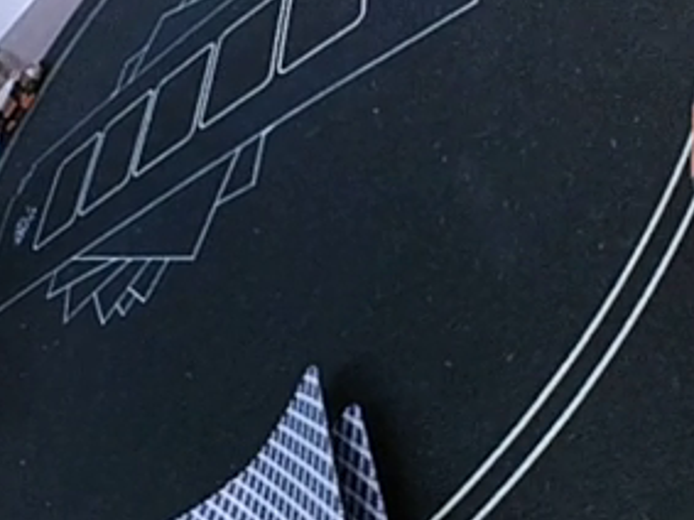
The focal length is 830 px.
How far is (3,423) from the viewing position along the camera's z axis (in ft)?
0.855

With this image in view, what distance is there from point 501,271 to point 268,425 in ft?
0.186

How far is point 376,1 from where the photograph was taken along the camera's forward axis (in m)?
0.214

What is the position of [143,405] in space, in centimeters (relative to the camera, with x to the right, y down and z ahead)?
(-5.0, 3.6, 20.0)

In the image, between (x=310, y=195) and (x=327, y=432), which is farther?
(x=310, y=195)

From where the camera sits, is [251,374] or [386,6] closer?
[251,374]

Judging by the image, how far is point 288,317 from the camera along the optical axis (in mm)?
176

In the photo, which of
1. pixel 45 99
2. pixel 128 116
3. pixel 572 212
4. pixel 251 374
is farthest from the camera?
pixel 45 99

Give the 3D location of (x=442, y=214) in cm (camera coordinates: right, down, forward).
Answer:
(1.8, -0.9, 15.7)

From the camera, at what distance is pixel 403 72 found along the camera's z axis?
18.8 centimetres

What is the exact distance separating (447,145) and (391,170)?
0.015 m

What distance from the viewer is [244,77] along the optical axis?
0.250 metres

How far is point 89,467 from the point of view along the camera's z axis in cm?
20.5

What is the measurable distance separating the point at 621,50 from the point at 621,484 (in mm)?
79

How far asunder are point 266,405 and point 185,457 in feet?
0.086

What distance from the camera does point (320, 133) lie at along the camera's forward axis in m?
0.202

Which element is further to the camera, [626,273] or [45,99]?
[45,99]

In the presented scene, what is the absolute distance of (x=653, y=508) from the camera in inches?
3.95

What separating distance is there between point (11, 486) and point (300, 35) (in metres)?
0.161

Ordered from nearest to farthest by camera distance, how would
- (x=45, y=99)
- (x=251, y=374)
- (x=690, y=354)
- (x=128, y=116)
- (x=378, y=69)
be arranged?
(x=690, y=354)
(x=251, y=374)
(x=378, y=69)
(x=128, y=116)
(x=45, y=99)

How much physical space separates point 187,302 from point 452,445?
0.326 feet

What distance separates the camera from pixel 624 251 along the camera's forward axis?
0.123 metres

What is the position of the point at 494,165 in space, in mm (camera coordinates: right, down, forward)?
(27, -18, 153)
